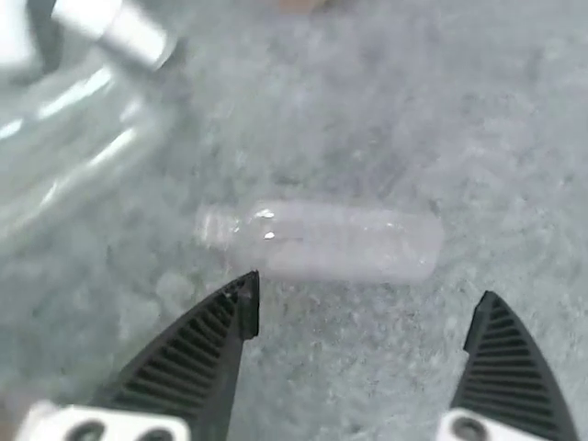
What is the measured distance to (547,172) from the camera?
1.033 ft

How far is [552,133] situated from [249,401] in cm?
29.0

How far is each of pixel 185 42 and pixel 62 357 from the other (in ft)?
0.500

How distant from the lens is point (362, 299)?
0.793 ft

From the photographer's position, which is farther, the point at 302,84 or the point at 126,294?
the point at 302,84

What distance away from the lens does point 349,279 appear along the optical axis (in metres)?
0.238

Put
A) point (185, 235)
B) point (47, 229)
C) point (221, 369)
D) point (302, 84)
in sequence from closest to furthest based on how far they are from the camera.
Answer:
point (221, 369)
point (47, 229)
point (185, 235)
point (302, 84)

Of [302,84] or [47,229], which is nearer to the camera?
[47,229]

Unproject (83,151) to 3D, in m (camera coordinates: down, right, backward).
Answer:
(-0.030, -0.095, -0.179)

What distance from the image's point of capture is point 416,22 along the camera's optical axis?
26.2 cm

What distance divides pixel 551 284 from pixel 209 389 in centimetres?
30.8

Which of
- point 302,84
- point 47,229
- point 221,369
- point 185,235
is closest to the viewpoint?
point 221,369

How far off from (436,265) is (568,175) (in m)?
0.150

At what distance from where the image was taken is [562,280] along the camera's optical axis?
32.0 cm

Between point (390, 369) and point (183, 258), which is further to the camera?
point (390, 369)

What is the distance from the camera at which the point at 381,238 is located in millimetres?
246

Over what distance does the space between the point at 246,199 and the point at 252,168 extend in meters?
0.016

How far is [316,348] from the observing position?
0.230m

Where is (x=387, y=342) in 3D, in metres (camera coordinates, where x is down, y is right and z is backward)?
(0.073, 0.051, -0.249)

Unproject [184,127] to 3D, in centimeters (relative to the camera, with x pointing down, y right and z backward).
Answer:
(-4.5, -5.6, -19.7)

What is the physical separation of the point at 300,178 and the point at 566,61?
9.98 inches

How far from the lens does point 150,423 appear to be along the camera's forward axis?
7.4 centimetres

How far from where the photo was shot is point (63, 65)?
0.580 feet
